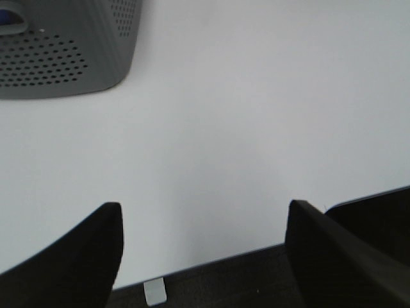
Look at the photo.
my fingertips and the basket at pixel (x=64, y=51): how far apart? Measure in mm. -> 302mm
